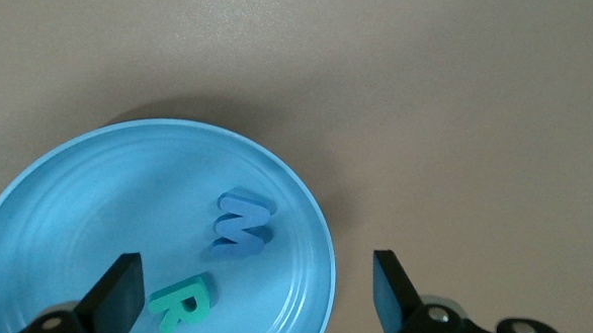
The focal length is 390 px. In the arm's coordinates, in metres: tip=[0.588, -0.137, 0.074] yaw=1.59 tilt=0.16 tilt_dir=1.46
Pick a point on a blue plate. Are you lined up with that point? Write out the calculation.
Blue plate: pixel (135, 185)
Spot straight below the gripper: (246, 198)
Error right in the image: about -0.064 m
Error up in the image: about 0.010 m
Image right, in the arm's axes = (cos(yaw), sin(yaw)) = (cos(1.59), sin(1.59)) = (-0.019, 1.000)
Image up, in the arm's axes = (-sin(yaw), cos(yaw)) = (-1.000, -0.019)
Move = error right * image right + error up * image up = -0.064 * (-0.019, 1.000) + 0.010 * (-1.000, -0.019) = (-0.009, -0.064) m
New position = tip + move = (0.588, -0.137) + (-0.009, -0.064) = (0.579, -0.201) m
Length of the move = sqrt((-0.009)^2 + (-0.064)^2) = 0.065 m
Lined up (within 0.02 m)? 0.065 >= 0.02, so no
